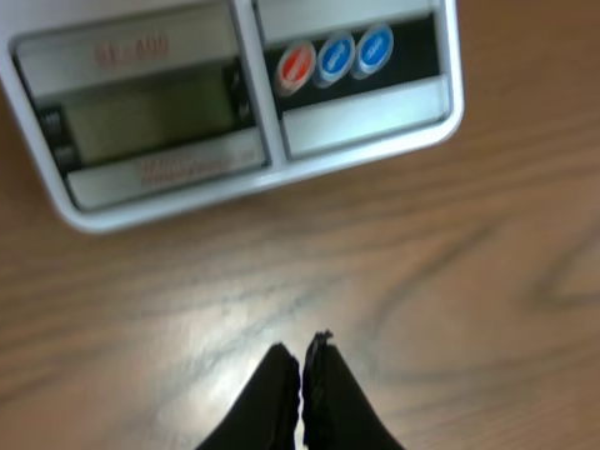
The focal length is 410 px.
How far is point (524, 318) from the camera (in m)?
0.199
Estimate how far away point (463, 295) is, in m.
0.189
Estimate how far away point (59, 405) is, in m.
0.157
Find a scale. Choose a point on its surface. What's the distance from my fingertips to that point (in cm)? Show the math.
Where the fingertips would meet: pixel (300, 369), depth ≈ 9.5 cm
Scale: pixel (194, 101), depth ≈ 13.4 cm
Forward = object depth - fingertip depth = 13.4 - 9.5 = 3.9 cm
Right of the fingertips ≈ -3.5 cm
Down from the fingertips ≈ -7.5 cm
Distance = √(forward² + right² + down²) = √(3.9² + (-3.5)² + (-7.5)²) = 9.1 cm
